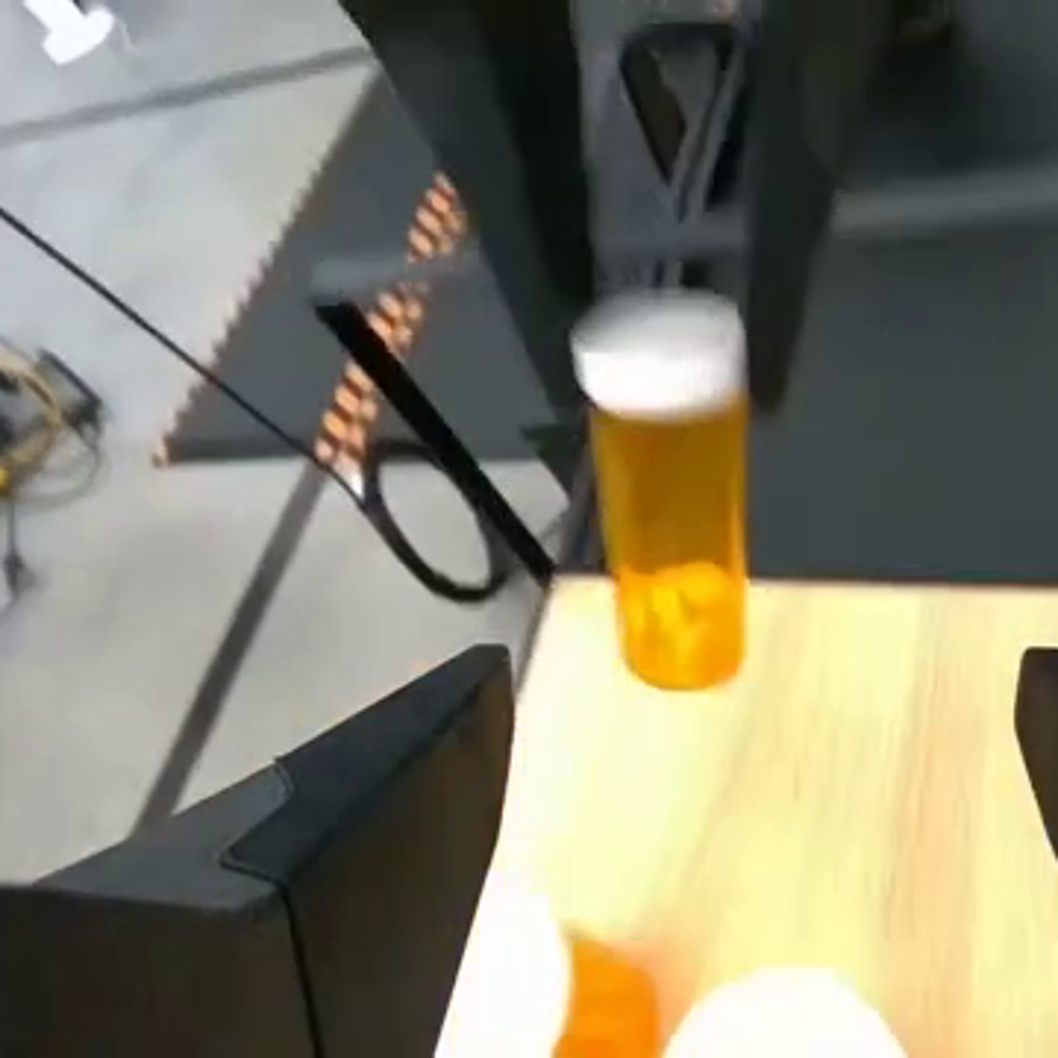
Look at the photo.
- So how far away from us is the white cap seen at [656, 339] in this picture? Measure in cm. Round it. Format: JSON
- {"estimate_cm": 14}
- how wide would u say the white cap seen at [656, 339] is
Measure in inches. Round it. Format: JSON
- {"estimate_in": 1}
